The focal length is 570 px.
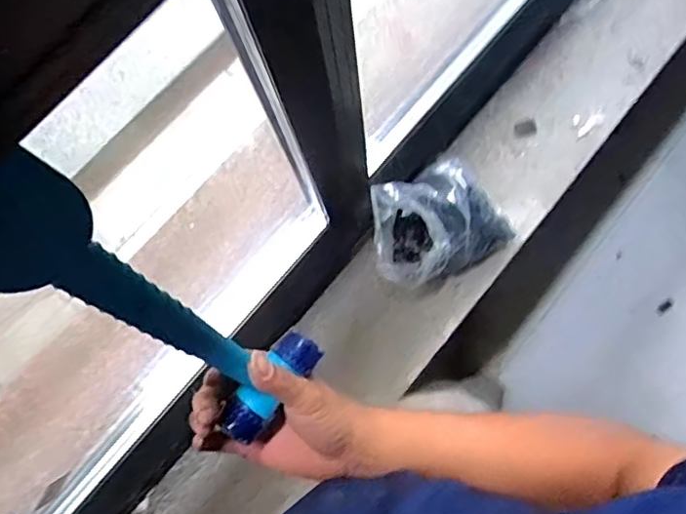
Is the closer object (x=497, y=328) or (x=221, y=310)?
(x=221, y=310)

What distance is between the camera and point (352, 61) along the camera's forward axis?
0.42 m

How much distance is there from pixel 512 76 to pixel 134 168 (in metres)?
1.14

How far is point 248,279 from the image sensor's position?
0.78 metres

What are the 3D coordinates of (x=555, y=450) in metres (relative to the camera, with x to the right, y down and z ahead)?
(0.170, 0.154, 0.438)

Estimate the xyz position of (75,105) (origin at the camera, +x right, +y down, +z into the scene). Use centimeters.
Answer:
(-68.1, -39.0, 152.7)

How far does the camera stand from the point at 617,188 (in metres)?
1.49

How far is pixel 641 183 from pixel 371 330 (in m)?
1.00

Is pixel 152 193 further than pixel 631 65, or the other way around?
pixel 152 193

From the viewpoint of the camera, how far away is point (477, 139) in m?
0.89

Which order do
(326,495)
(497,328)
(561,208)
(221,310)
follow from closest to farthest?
(326,495) < (221,310) < (561,208) < (497,328)

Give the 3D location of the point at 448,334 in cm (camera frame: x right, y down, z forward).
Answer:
(15.8, 11.4, 83.0)

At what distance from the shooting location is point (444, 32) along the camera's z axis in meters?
0.91

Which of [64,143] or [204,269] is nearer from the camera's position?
[204,269]

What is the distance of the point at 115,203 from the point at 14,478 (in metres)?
0.97

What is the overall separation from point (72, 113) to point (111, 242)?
13.92 inches

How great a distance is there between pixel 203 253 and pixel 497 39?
0.57m

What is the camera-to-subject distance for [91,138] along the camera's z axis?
1.58 meters

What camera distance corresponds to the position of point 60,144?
5.024 feet

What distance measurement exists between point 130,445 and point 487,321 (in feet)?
3.97

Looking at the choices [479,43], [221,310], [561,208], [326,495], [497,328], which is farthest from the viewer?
[497,328]

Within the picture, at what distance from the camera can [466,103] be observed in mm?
873

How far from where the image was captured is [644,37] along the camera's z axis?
0.89 meters
